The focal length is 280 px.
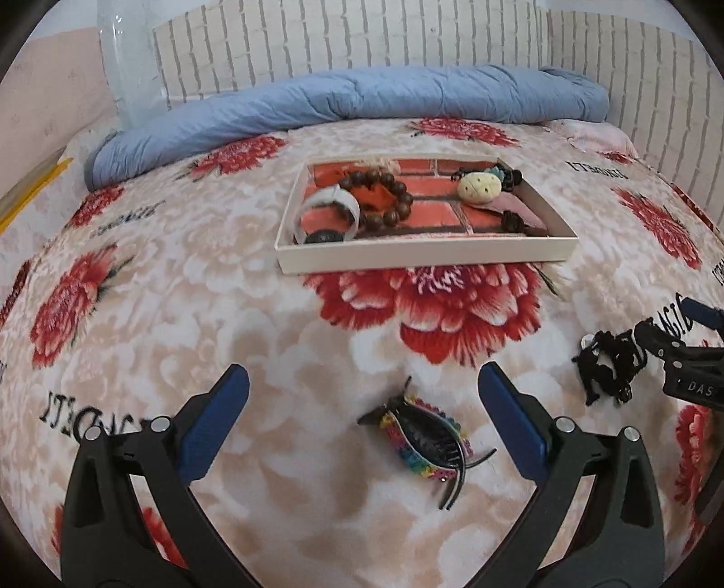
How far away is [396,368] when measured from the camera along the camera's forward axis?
7.82 inches

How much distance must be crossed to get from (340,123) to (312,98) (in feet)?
0.36

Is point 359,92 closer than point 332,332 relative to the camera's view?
No

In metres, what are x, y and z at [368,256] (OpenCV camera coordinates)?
(0.006, -0.029, 0.254)

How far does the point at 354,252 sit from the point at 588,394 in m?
0.24

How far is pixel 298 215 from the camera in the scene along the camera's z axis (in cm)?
34.0

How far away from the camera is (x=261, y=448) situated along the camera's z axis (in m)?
0.16

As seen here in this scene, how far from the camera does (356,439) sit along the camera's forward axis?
0.16 meters

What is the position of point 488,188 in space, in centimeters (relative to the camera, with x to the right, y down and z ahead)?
(15.6, -12.3, 30.6)

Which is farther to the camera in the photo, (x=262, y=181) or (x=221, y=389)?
(x=262, y=181)

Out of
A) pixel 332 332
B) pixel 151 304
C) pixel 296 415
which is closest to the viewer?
pixel 296 415

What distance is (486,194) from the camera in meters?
0.31

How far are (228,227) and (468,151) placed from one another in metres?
0.46

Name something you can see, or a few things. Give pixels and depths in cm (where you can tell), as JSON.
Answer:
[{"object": "shallow white tray", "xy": [425, 258], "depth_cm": 25.9}, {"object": "rolled blue quilt", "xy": [343, 104], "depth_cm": 65.2}, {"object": "white watch", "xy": [327, 217], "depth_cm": 33.3}, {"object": "wooden bead bracelet", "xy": [385, 199]}, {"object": "white brick-pattern wall", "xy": [362, 35]}, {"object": "cream pineapple clip", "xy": [479, 187], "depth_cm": 31.1}]

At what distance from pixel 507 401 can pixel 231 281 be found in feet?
0.88

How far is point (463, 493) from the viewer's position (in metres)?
0.13

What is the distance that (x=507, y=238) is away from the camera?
24.2cm

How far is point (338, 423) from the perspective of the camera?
0.17 m
